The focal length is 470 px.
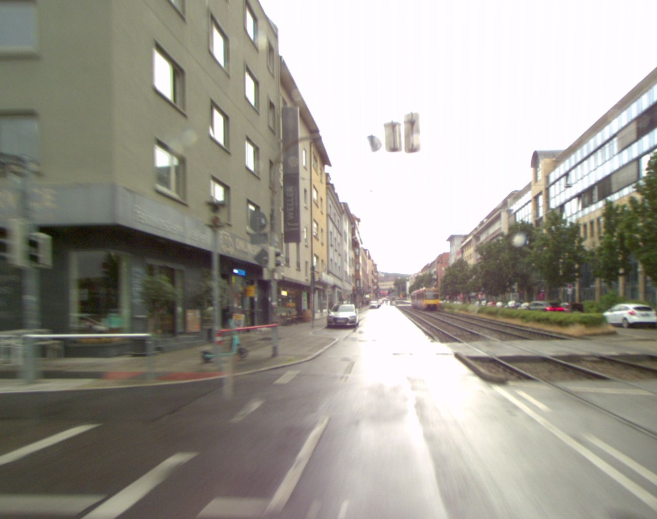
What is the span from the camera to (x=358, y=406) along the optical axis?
765cm

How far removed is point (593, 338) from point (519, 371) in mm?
8561

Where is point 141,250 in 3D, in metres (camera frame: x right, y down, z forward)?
(-5.42, -0.18, 14.95)

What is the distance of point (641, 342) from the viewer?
1515 cm

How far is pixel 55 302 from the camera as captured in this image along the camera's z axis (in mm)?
13302

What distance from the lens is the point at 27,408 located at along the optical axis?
26.2 feet

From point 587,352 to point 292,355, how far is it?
8.67 m

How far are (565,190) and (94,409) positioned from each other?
55868 mm

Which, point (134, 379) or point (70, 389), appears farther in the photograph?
point (134, 379)

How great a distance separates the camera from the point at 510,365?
10644mm

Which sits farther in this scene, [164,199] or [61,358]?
[164,199]

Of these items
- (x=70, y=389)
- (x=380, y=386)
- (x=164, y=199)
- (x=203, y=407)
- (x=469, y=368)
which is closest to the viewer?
(x=203, y=407)

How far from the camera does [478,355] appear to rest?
12.9m

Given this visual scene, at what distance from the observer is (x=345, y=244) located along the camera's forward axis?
64.2m

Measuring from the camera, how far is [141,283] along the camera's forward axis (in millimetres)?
13750

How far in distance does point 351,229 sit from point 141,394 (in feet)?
230

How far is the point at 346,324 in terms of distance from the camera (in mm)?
28697

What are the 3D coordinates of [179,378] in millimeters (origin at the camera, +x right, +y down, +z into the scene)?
(-3125, 2617, 10473)

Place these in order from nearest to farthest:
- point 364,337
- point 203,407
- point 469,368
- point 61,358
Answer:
point 203,407, point 469,368, point 61,358, point 364,337

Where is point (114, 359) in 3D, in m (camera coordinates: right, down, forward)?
(-5.62, 2.74, 13.27)

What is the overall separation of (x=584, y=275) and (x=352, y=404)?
47340 millimetres

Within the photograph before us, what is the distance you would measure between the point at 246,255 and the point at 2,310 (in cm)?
941

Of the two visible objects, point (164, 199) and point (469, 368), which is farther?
point (164, 199)
